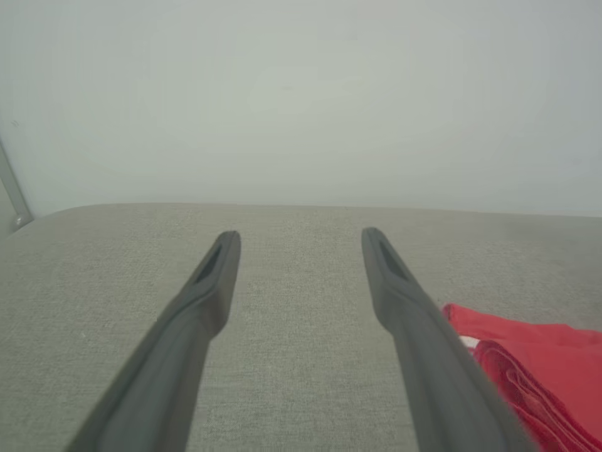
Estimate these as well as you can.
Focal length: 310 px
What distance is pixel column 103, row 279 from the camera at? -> 32.2 centimeters
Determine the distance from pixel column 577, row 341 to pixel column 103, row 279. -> 45.5 centimeters
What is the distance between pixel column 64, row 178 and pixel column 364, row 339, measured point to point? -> 68.4 centimeters
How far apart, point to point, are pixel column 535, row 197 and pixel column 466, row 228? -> 39.8 centimeters
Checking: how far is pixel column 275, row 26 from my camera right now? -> 50.4 centimeters
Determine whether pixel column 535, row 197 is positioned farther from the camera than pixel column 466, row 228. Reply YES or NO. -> YES
